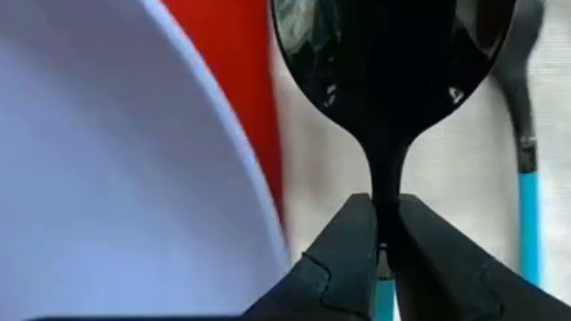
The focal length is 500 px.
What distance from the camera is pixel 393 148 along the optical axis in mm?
100

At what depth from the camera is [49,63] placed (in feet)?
0.391

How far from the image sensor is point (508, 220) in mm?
138

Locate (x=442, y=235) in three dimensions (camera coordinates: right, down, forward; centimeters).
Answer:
(2.6, 1.3, 8.1)

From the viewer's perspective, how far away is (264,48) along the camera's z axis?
4.86 inches

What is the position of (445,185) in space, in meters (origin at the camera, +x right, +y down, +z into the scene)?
(0.044, 0.007, 0.132)

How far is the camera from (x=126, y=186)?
130mm

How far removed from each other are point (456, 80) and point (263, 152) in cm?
5.8

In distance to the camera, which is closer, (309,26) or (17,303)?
(309,26)

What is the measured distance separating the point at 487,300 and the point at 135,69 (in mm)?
88

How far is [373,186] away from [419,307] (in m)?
0.033

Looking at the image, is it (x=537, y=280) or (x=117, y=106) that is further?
(x=537, y=280)

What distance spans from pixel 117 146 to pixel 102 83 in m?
0.016

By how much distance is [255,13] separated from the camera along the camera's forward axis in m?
0.120

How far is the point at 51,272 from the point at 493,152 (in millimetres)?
123

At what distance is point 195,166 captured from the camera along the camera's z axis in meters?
0.122

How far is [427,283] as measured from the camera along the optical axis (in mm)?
71

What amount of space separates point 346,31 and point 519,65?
57 mm

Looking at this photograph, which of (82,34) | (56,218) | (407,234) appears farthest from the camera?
(56,218)

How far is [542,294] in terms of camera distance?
6.1 centimetres

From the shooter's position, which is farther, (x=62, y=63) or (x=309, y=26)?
(x=62, y=63)

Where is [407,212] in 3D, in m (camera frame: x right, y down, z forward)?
(0.023, 0.010, 0.092)

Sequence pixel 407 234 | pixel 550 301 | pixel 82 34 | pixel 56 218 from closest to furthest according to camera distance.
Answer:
pixel 550 301, pixel 407 234, pixel 82 34, pixel 56 218
